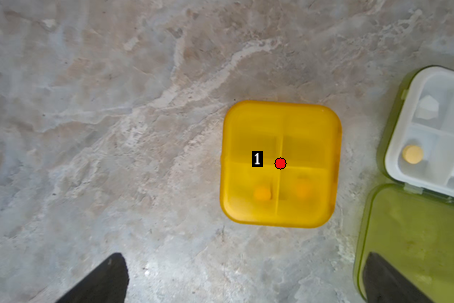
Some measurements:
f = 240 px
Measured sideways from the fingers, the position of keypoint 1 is 0.024 m to the right.
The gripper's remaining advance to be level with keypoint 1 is 0.063 m.
